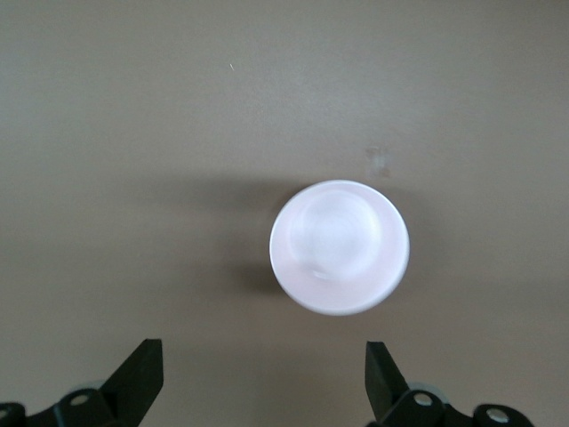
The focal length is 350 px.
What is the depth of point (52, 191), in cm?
34.4
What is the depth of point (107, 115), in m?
0.328
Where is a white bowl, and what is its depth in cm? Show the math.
Location: (339, 236)
Opposite edges: (269, 247), (408, 247)
Span in the image = 408 - 269 = 139 px
Actual span ≈ 12.9 cm
Distance from the camera = focal length * actual span / span in the image = 350 * 12.9 / 139 = 32.5 cm
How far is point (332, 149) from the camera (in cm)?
32.8
